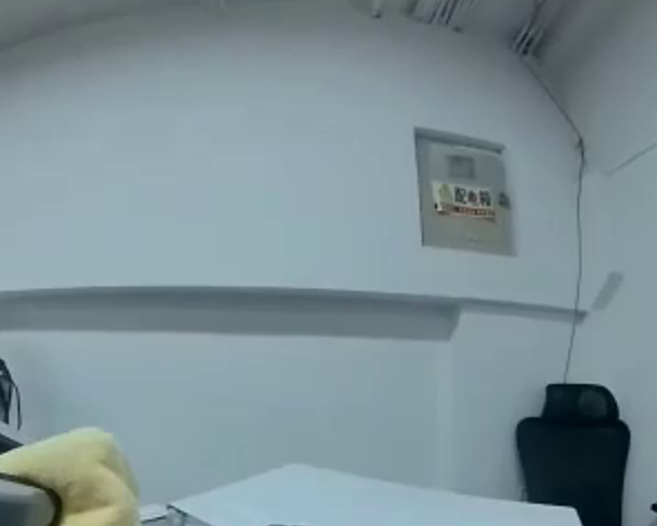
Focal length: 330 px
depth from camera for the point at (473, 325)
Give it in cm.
135.5 cm
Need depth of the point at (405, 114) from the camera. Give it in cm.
152.3 cm
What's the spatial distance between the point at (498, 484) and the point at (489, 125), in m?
1.647 m
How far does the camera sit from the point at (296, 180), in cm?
134.8 cm
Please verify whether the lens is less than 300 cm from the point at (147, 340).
yes
